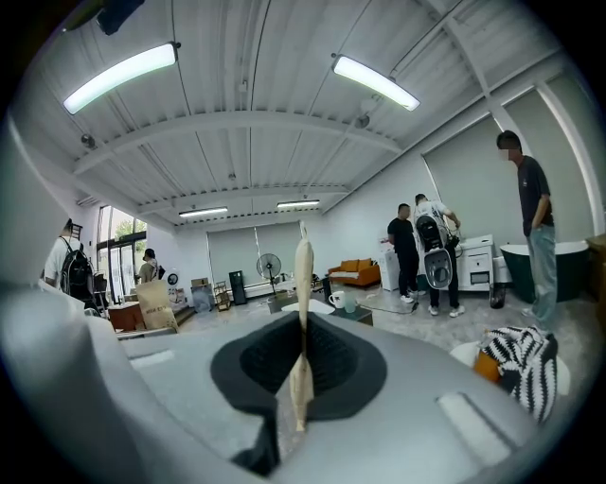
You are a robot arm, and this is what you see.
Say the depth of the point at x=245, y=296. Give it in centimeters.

417.8

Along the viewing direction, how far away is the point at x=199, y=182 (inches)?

96.2

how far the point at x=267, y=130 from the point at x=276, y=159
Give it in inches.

27.7

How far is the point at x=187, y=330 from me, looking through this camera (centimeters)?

234.2

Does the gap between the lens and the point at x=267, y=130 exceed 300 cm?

nope

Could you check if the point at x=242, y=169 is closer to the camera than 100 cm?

nope

